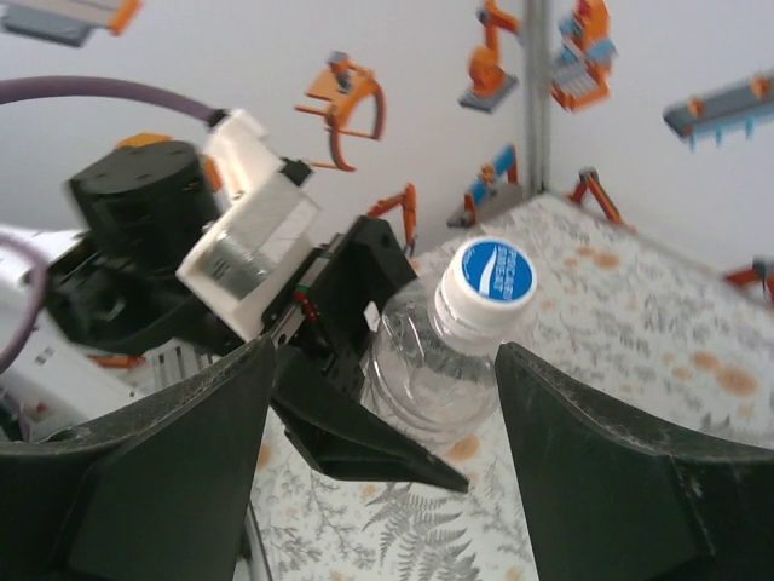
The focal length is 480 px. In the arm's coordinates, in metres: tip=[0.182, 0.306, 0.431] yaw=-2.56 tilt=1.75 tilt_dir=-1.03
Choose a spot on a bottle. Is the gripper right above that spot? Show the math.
Bottle: pixel (442, 329)
Spot straight below the gripper: below the image
Gap right in the image: about 0.018 m
Gap up in the image: about 0.022 m
Image right, in the arm's axes = (cos(yaw), sin(yaw)) = (cos(-2.56), sin(-2.56)) = (-0.836, -0.549)
Image up, in the arm's axes = (-sin(yaw), cos(yaw)) = (0.549, -0.836)
Move = gap right * image right + gap up * image up = 0.018 * (-0.836, -0.549) + 0.022 * (0.549, -0.836) = (-0.003, -0.028) m
Target = tip + move = (0.182, 0.306) + (-0.003, -0.028) = (0.179, 0.278) m
Length of the move = sqrt((-0.003)^2 + (-0.028)^2) = 0.028 m
Lined up (within 0.02 m)? 0.028 >= 0.02, so no
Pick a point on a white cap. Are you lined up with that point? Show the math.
White cap: pixel (487, 285)
Spot straight below the gripper: below the image
Gap right in the image: about 0.036 m
Gap up in the image: about 0.016 m
Image right, in the arm's axes = (cos(yaw), sin(yaw)) = (cos(-2.56), sin(-2.56)) = (-0.836, -0.549)
Image up, in the arm's axes = (-sin(yaw), cos(yaw)) = (0.549, -0.836)
Move = gap right * image right + gap up * image up = 0.036 * (-0.836, -0.549) + 0.016 * (0.549, -0.836) = (-0.021, -0.033) m
Target = tip + move = (0.182, 0.306) + (-0.021, -0.033) = (0.161, 0.273) m
Length of the move = sqrt((-0.021)^2 + (-0.033)^2) = 0.039 m
Lined up (within 0.02 m)? 0.039 >= 0.02, so no
